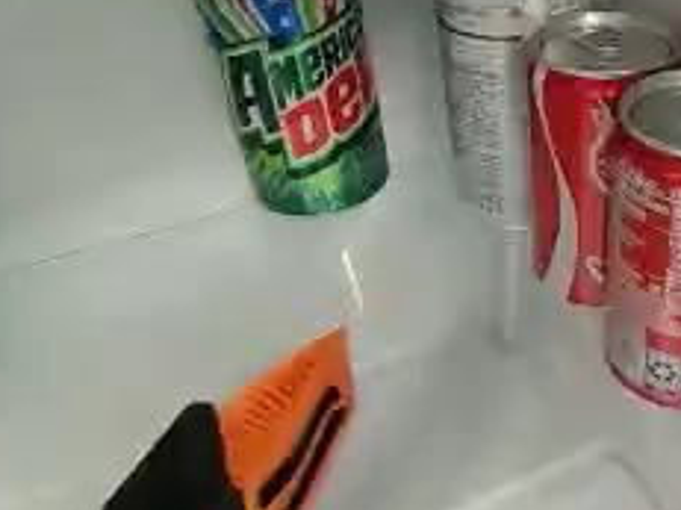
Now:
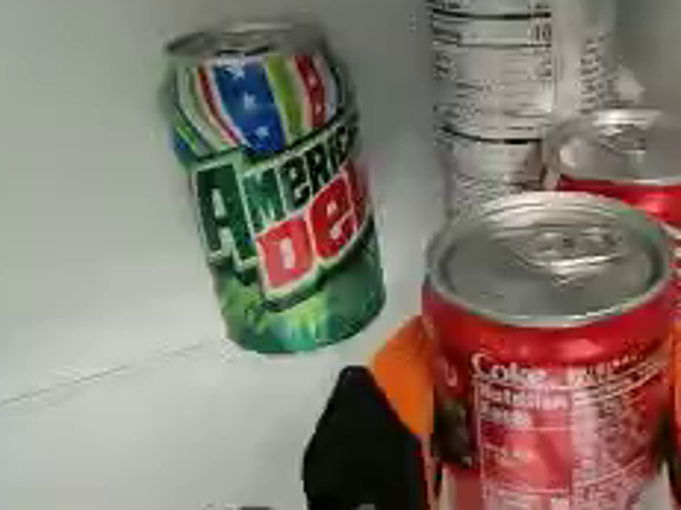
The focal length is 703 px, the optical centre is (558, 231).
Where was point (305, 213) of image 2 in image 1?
[320, 94]
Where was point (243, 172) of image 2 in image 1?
[268, 57]
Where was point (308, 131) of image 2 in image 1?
[322, 22]
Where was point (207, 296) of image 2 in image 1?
[238, 165]
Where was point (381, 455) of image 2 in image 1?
moved
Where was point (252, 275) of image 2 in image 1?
[277, 147]
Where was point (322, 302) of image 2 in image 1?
[337, 171]
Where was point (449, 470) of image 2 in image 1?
moved
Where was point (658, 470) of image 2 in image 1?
moved
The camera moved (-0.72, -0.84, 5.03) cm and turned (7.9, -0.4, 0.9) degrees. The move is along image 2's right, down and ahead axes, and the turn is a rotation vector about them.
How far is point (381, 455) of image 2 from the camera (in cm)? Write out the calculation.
Match in image 1: it moved, so can't triangulate
Depth ≈ 12.4 cm
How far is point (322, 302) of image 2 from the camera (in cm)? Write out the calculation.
Match in image 1: (337, 171)
Lens distortion: small
Corrected for the turn = (337, 171) rotated by (-7.9, 0.4, -0.9) degrees = (343, 272)
Parallax in y = 272 − 302 = -30 px
Pixels from centre = 272 − 231 = 41 px
Depth = (focal length × move down − pixels from centre × move ahead) / parallax = (703 × (-0.84) − 41 × 5.03) / (-30) = (-590.52 − 206.23) / (-30) = -796.75 / (-30) = 26.6 cm
